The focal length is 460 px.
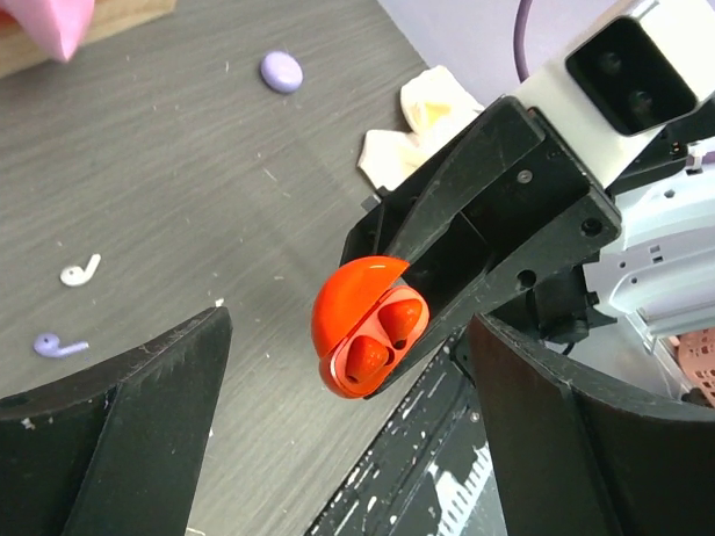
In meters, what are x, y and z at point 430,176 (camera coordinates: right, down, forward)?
(0.032, -0.040, 0.202)

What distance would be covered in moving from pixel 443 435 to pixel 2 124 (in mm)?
487

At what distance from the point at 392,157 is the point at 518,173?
38.3 cm

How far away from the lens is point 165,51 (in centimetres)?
46.1

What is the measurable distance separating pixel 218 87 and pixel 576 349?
0.58m

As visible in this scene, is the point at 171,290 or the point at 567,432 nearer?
the point at 567,432

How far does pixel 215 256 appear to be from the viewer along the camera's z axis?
41.3 centimetres

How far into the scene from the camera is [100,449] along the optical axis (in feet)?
0.24

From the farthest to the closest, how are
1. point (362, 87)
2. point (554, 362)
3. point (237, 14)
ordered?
point (362, 87)
point (237, 14)
point (554, 362)

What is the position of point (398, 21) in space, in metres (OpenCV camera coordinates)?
(0.066, -0.396, 0.724)

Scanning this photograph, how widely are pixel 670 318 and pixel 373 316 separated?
796 mm

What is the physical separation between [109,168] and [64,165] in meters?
0.03

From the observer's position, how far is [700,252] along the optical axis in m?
0.38

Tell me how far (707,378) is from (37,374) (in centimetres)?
92.9

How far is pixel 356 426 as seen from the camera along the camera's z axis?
1.410 feet

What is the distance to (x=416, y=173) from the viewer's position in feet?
0.68

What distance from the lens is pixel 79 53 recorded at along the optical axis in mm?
411

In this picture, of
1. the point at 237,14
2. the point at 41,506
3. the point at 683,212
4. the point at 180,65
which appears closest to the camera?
the point at 41,506

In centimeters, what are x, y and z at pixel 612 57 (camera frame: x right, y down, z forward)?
(9.0, -7.5, 16.0)

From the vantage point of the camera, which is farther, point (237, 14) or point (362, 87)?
point (362, 87)

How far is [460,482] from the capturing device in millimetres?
466

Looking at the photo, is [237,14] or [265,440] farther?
[237,14]

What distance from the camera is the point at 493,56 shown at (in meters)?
0.69
